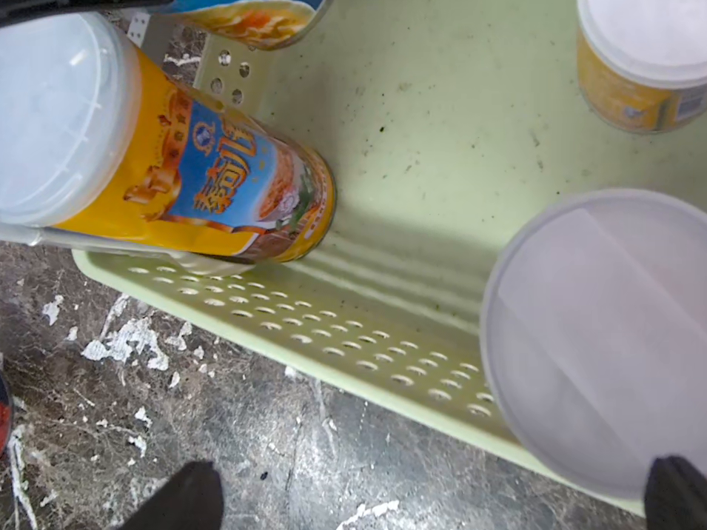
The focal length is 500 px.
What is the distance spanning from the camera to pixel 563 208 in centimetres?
11.5

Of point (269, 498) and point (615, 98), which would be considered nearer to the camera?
point (615, 98)

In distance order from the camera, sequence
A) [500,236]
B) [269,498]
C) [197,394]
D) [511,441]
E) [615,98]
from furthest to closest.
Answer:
[197,394] → [269,498] → [500,236] → [615,98] → [511,441]

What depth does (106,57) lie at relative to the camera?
153 millimetres

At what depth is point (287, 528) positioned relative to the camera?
28.8cm

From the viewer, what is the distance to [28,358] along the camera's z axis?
375 millimetres

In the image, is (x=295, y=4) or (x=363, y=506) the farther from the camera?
(x=363, y=506)

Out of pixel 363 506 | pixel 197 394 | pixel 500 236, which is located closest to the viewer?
pixel 500 236

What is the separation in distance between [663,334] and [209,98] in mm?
169

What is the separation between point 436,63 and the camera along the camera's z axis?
0.256m

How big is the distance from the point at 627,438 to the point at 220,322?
15.1 centimetres

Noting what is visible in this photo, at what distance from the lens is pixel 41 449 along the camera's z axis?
36.5 cm

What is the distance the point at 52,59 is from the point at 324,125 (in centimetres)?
14.8

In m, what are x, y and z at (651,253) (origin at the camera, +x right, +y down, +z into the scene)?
(0.069, -0.002, 0.107)

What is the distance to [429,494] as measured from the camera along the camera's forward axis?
25.5 cm

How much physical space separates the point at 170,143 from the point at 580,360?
0.139 metres

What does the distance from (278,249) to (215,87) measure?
0.095m

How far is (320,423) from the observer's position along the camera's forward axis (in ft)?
0.924

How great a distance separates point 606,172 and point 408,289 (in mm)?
113

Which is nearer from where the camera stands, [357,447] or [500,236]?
[500,236]

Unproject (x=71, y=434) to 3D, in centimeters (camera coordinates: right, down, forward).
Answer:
(-17.3, 9.6, 35.6)

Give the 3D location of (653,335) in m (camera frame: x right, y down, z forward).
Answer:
(0.068, 0.015, 0.107)

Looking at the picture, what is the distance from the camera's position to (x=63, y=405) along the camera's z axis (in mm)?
360
